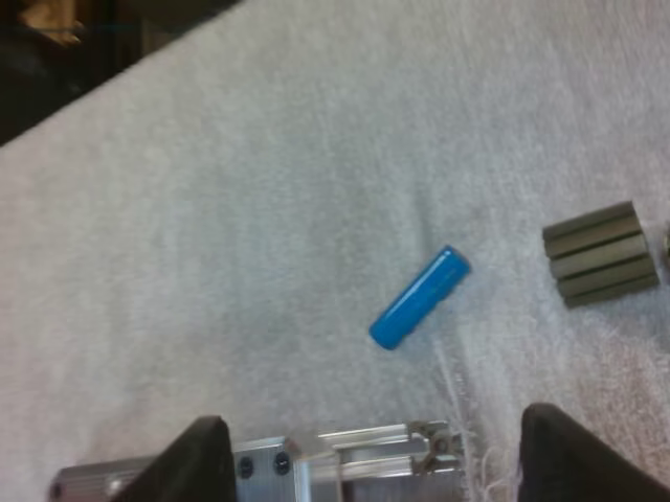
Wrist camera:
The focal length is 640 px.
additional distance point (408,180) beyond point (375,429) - 5.1 cm
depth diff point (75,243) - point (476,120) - 15.5 cm
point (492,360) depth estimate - 32.5 cm
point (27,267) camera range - 54.0 cm
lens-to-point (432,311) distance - 34.7 cm
